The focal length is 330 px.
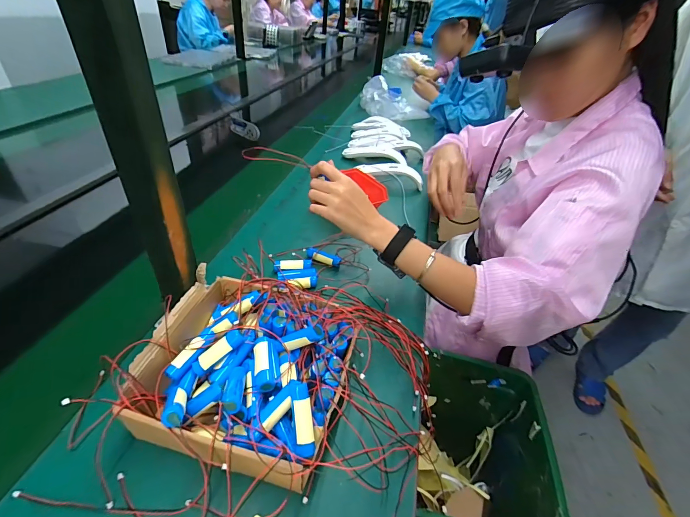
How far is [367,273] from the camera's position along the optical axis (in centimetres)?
61.7

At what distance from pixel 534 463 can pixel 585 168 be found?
580mm

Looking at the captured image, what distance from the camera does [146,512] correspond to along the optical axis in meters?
0.322

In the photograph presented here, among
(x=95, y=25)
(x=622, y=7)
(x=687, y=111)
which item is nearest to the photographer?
(x=95, y=25)

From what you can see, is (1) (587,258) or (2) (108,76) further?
(1) (587,258)

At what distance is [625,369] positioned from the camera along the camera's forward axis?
1.365 metres

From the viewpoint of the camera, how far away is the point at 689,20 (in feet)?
2.581

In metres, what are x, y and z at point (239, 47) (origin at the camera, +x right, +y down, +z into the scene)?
(-0.652, -1.306, 2.073)

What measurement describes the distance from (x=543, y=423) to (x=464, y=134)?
0.657m

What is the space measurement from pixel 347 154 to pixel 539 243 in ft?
2.253

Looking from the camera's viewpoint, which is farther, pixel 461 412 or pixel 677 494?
pixel 677 494

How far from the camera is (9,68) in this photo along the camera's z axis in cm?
129.7

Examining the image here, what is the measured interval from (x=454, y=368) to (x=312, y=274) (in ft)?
1.295

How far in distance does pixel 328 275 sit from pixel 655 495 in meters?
1.399

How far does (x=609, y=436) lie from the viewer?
1.253 m

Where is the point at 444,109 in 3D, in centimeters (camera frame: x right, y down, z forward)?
(43.0, -64.3, 144.6)

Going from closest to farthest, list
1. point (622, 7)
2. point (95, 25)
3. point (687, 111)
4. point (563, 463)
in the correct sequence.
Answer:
point (95, 25) < point (622, 7) < point (687, 111) < point (563, 463)

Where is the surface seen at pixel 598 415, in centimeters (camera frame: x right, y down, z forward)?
(100.0, 62.1, 132.3)

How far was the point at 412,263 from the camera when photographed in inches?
19.78

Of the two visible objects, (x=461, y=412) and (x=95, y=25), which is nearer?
(x=95, y=25)

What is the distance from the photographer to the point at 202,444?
0.310 meters

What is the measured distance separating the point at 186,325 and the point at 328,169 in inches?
11.58

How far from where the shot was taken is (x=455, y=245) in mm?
820
